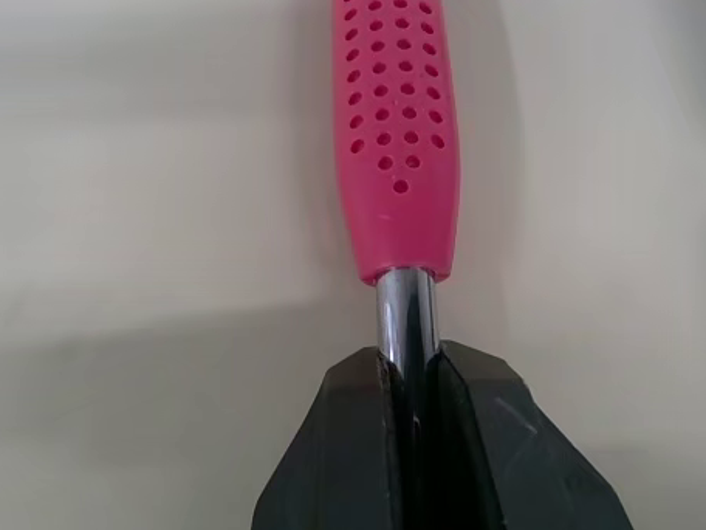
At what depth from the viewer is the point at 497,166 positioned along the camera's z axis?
0.122 m

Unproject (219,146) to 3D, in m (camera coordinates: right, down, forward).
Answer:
(-0.026, -0.023, 0.120)

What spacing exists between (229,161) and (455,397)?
6.7 centimetres

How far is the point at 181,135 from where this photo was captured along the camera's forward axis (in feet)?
0.395

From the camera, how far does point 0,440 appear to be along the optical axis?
97 millimetres

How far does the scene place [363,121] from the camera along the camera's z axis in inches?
4.09

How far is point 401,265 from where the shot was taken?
95 millimetres

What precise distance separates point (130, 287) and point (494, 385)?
2.64 inches

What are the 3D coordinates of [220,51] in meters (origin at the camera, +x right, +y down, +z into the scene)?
(-0.027, -0.044, 0.129)

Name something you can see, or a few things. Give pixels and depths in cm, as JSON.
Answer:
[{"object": "hammer", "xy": [395, 101], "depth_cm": 10.5}]

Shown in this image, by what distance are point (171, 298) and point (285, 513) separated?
0.183 feet

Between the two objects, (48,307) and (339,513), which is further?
(48,307)

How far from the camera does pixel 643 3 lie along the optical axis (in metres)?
0.140

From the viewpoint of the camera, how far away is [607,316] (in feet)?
0.361

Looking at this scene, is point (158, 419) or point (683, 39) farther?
point (683, 39)

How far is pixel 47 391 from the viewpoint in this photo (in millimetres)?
100

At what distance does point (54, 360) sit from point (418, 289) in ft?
0.206

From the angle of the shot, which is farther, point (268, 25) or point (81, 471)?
point (268, 25)
